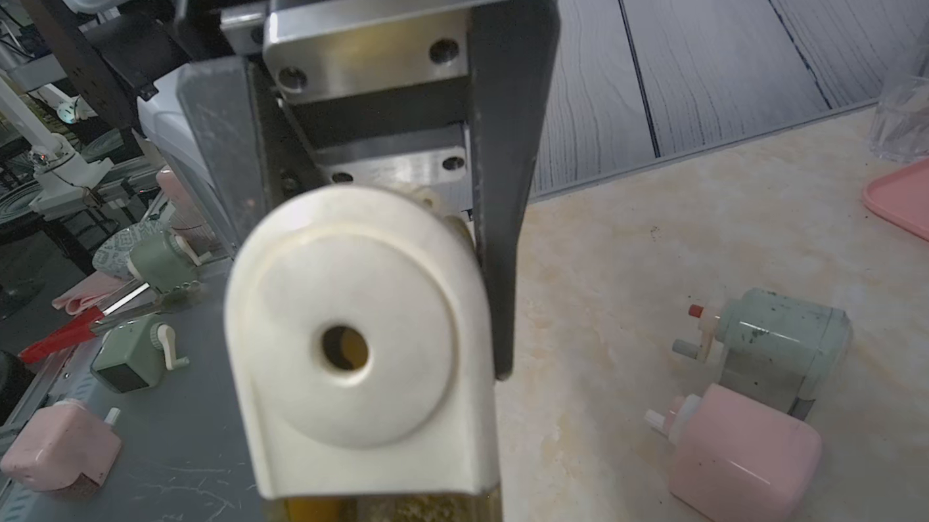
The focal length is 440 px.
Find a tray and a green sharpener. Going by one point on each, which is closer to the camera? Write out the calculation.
Tray: at (924, 181), depth ≈ 44.0 cm
Green sharpener: at (136, 356), depth ≈ 52.5 cm
Comparison: 44.0 < 52.5
Closer to the camera: tray
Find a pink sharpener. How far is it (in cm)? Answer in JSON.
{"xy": [62, 454], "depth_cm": 43.1}
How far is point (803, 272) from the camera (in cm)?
41.2
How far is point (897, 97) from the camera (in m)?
0.45
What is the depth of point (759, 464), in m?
0.26
